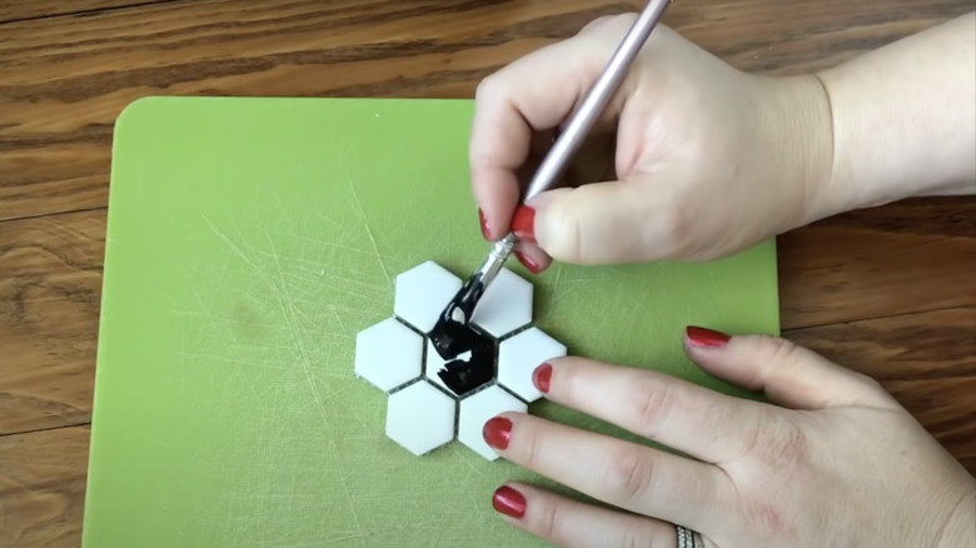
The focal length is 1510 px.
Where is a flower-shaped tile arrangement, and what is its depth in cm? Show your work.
Pixel: (478, 367)
Edge pixels: (388, 394), (531, 317)
Span in the image = √((531 - 388)² + (394 - 317)²) = 162 px
Physical span ≈ 5.9 cm
Depth = focal length × physical span / span in the image = 1510 × 5.9 / 162 = 55.0 cm
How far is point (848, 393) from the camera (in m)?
0.531
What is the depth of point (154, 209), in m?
0.563
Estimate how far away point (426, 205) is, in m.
0.565
